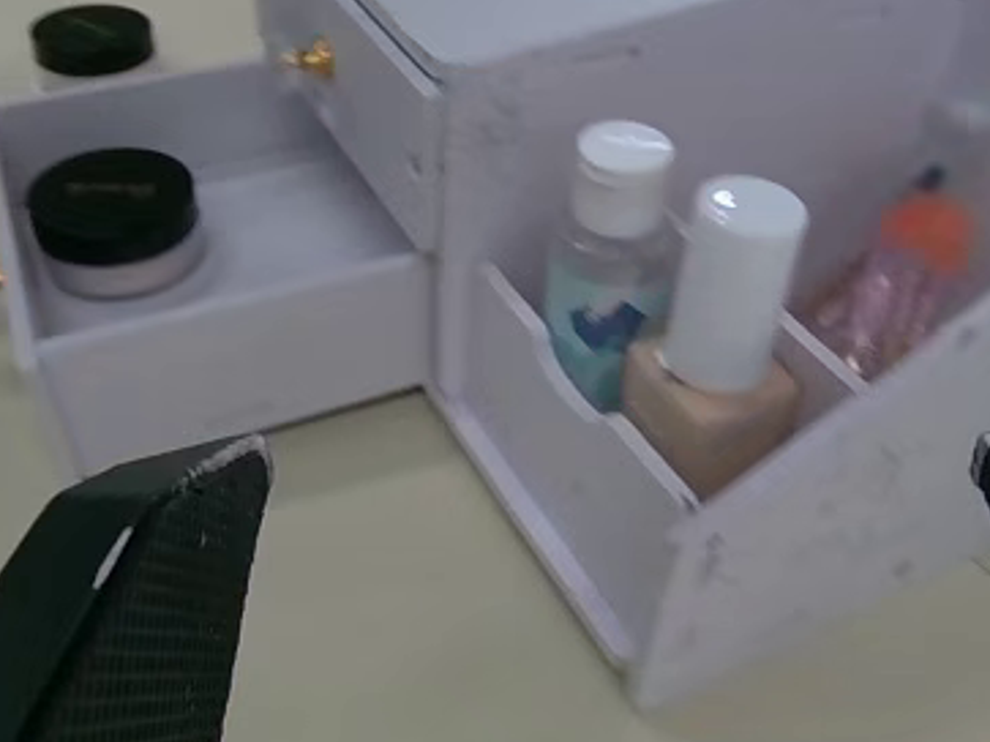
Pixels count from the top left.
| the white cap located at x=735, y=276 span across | 2.3 cm |
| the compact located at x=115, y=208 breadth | 4.9 cm |
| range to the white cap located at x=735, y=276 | 22.3 cm |
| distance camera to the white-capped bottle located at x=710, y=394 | 24.1 cm |
